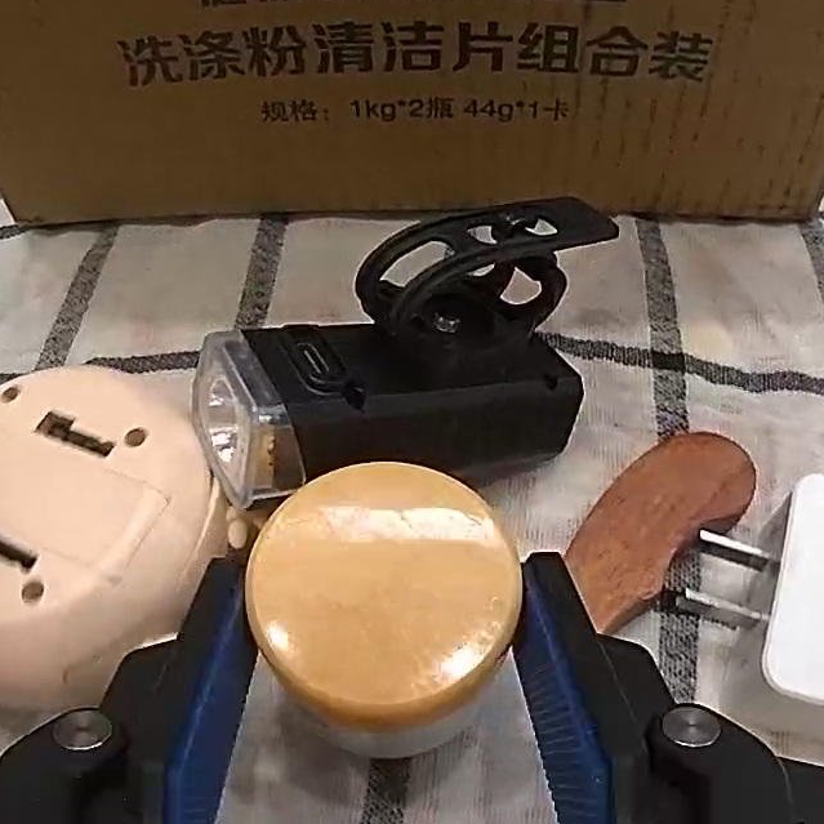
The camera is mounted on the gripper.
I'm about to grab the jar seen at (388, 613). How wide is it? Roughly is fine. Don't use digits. four centimetres
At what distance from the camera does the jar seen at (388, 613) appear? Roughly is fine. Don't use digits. ten centimetres
